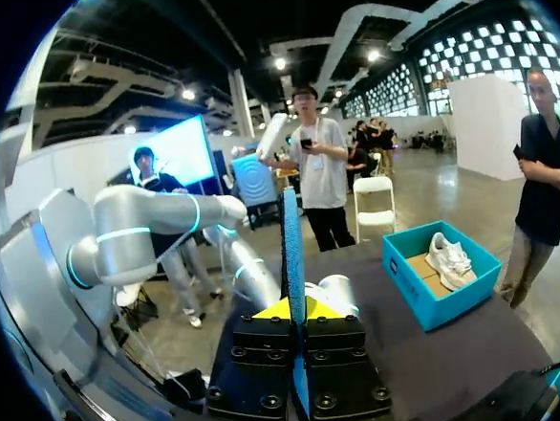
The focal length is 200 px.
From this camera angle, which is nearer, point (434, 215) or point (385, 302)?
point (385, 302)

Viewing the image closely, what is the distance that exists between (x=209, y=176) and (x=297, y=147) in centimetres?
94.3

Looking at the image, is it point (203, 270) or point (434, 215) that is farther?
point (434, 215)

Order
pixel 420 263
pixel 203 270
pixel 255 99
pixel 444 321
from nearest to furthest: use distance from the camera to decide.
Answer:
pixel 444 321, pixel 420 263, pixel 203 270, pixel 255 99

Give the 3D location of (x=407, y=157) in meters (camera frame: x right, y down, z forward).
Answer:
(4.534, -2.006, 6.023)

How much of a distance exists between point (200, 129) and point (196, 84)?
4592 millimetres

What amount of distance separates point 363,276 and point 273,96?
7.252m

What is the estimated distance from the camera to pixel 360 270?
0.743 metres

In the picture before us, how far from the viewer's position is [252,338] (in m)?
0.072

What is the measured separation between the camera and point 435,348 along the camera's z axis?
0.312 meters

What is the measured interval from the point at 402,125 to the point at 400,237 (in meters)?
7.453

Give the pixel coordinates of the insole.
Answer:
[291,236]

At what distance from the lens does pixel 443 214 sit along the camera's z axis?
7.498 ft

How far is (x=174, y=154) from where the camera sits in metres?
1.862

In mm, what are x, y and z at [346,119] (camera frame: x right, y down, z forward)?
(2333, -3370, 6507)

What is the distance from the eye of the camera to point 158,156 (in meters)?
1.864

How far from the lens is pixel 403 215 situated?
264.0 centimetres

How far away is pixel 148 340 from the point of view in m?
1.456
